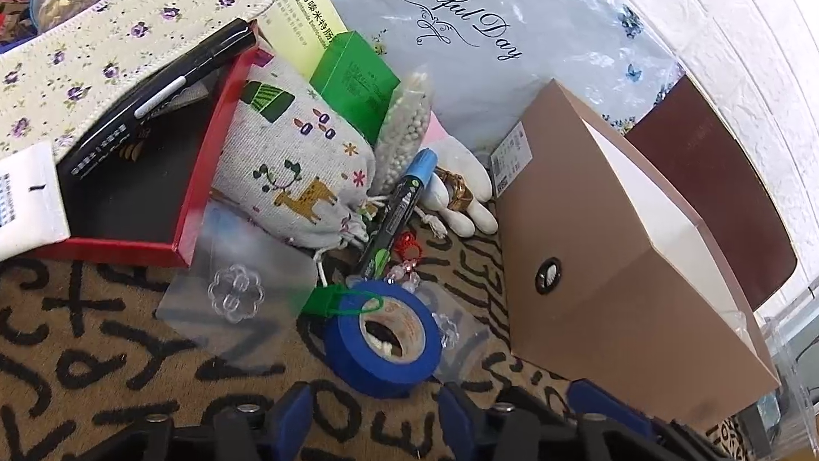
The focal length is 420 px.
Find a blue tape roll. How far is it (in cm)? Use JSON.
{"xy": [381, 377], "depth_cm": 18.0}
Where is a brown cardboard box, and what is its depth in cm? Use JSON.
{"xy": [625, 321], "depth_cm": 22.2}
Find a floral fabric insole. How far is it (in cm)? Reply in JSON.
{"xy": [51, 88], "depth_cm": 12.4}
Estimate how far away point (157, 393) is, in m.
0.142
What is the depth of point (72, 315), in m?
0.139
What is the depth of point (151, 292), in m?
0.166
